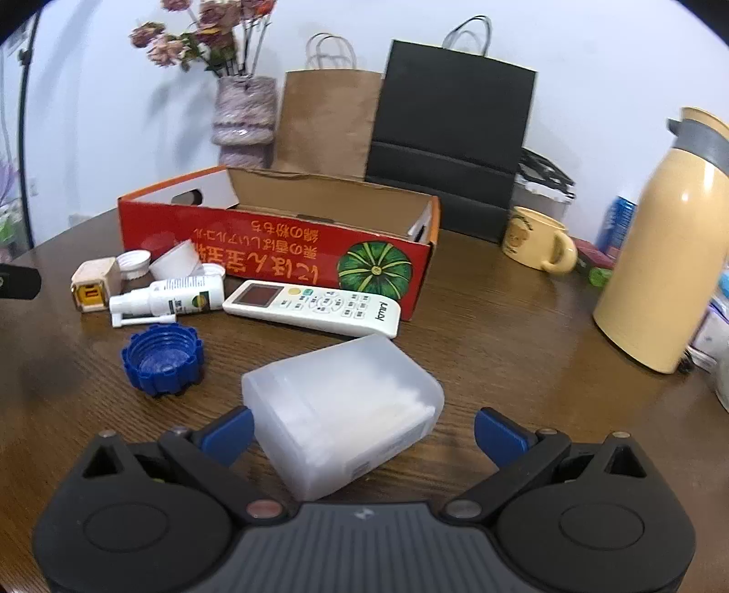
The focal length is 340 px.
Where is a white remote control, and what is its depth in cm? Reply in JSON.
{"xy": [327, 309], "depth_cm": 23.9}
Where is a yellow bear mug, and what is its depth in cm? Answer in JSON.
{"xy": [537, 241], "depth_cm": 45.1}
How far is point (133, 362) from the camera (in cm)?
17.2
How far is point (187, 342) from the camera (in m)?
0.20
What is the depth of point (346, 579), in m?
0.04
